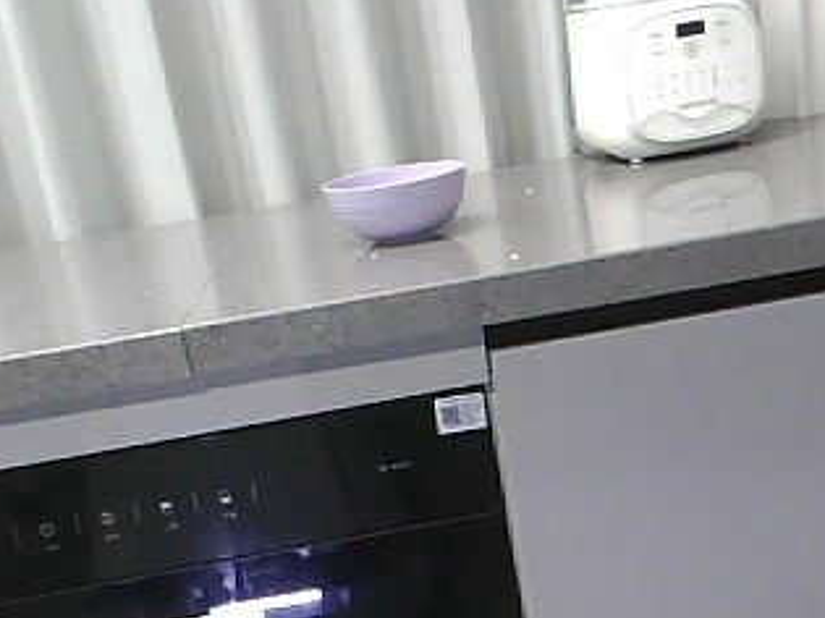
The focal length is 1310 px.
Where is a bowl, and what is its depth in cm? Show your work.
Pixel: (404, 200)
Edge pixels: (335, 215), (461, 191)
Size in the image = sqrt((461 - 335)**2 + (215 - 191)**2) = 128 px
Actual size ~ 11.6 cm
Distance = focal length * actual size / size in the image = 1310 * 11.6 / 128 = 118.7 cm
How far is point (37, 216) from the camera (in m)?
1.621
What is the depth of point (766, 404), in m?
1.079
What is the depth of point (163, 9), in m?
1.549
